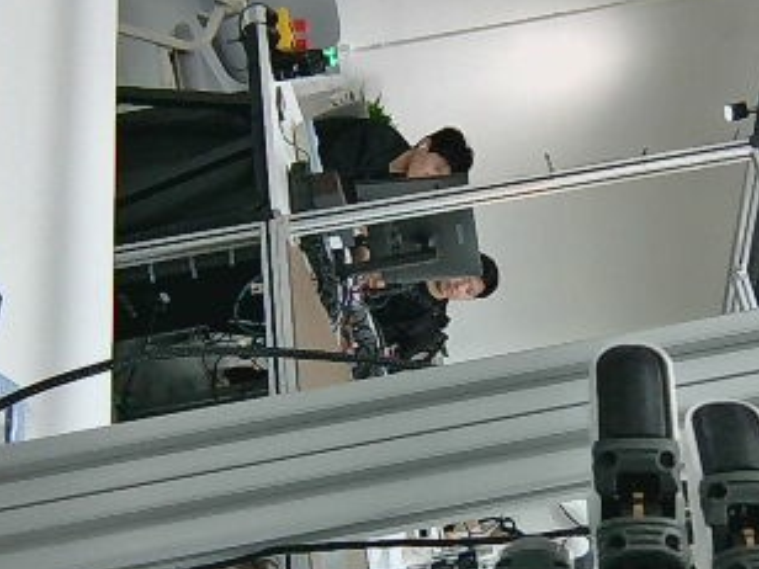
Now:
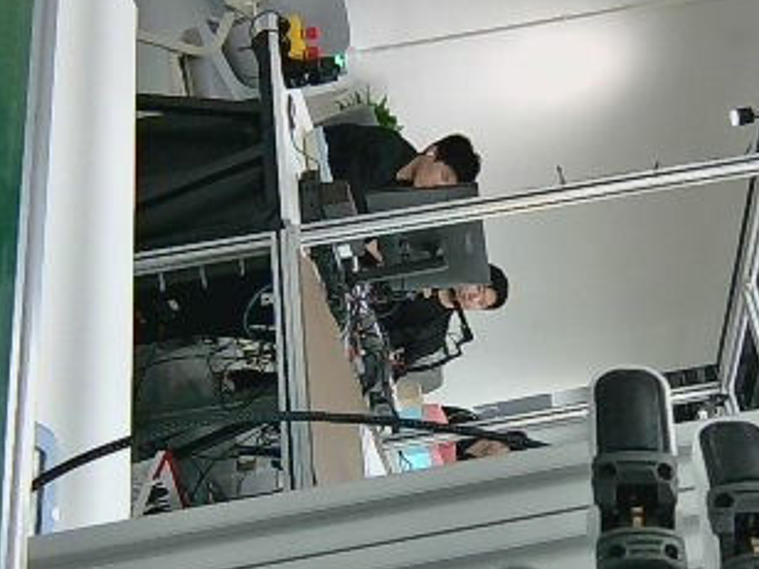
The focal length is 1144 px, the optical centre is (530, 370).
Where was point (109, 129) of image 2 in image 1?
[88, 103]
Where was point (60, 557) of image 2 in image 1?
[6, 467]
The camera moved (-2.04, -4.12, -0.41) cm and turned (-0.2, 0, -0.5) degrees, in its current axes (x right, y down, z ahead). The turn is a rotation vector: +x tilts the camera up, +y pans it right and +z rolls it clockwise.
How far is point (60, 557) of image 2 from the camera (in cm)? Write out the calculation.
Match in image 1: (6, 467)
Lens distortion: small
Without the rotation = (6, 467) rotated by (0.2, 0, 0.5) degrees = (5, 458)
Shift in y = 458 - 557 = -99 px
Pixels from centre = 458 - 370 = 88 px
Depth = (focal length * move down - pixels from centre * move ahead) / shift = (1144 * (-4.12) - 88 * (-0.41)) / (-99) = (-4713.28 - (-36.08)) / (-99) = -4677.2 / (-99) = 47.2 cm
